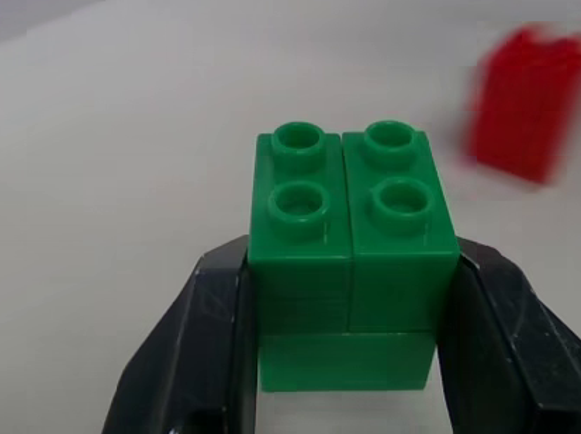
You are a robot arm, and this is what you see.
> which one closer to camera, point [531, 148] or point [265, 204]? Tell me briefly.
Point [265, 204], it seems.
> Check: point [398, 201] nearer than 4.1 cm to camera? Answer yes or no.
no
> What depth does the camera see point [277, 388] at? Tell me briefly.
Around 9.5 cm.
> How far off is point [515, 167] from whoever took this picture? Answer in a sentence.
The depth is 18.8 cm.
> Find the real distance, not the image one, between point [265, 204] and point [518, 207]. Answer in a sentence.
It's about 11.7 cm.
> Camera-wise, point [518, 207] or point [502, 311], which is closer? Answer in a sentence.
Point [502, 311] is nearer.
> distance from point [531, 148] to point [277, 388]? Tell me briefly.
About 12.8 cm, straight-line.
